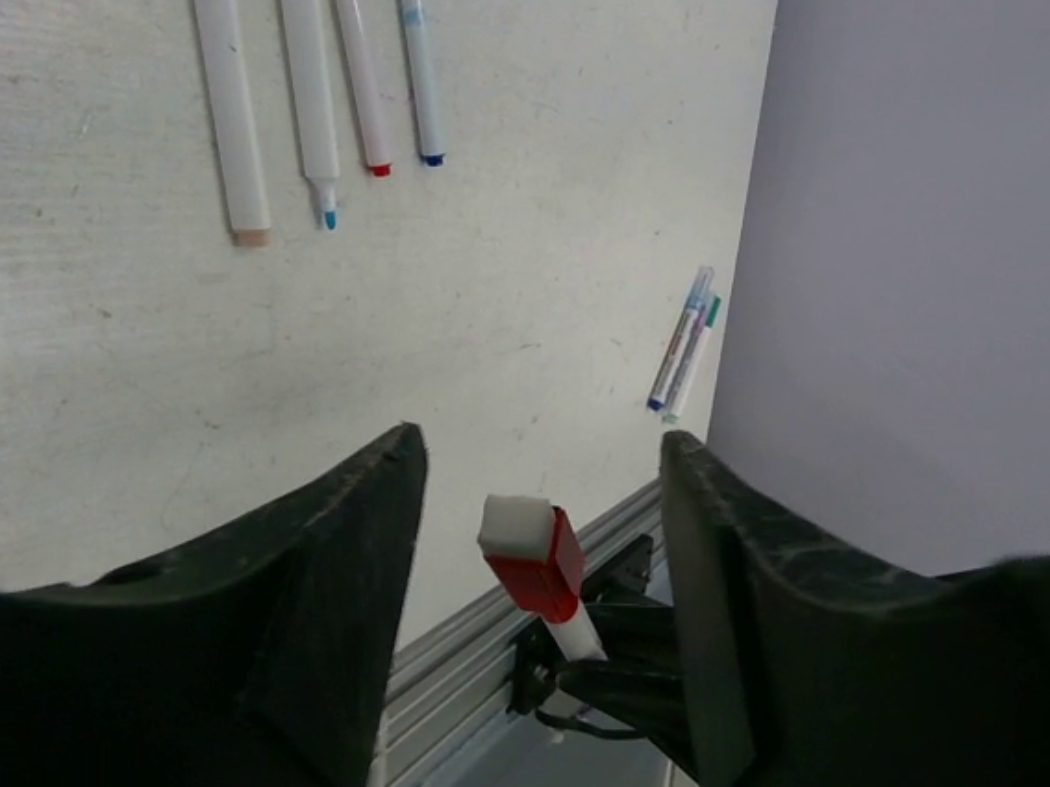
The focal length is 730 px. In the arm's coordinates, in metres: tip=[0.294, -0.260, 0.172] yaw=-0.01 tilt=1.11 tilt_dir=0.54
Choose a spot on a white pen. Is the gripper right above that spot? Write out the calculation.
White pen: pixel (367, 97)
Going straight down, the gripper lands at: (113, 317)
Error right in the picture ≈ 0.105 m
Error up in the picture ≈ 0.060 m
Picture right, in the arm's axes = (cos(yaw), sin(yaw)) = (cos(-0.01), sin(-0.01)) = (1.000, -0.010)
Picture up, in the arm's axes = (-sin(yaw), cos(yaw)) = (0.010, 1.000)
Move = error right × picture right + error up × picture up = 0.105 × (1.000, -0.010) + 0.060 × (0.010, 1.000) = (0.106, 0.059) m
New position = tip + move = (0.294, -0.260) + (0.106, 0.059) = (0.400, -0.201) m
Length of the move = √(0.106² + 0.059²) = 0.121 m
Lined up (within 0.02 m)? 0.121 ≥ 0.02, so no
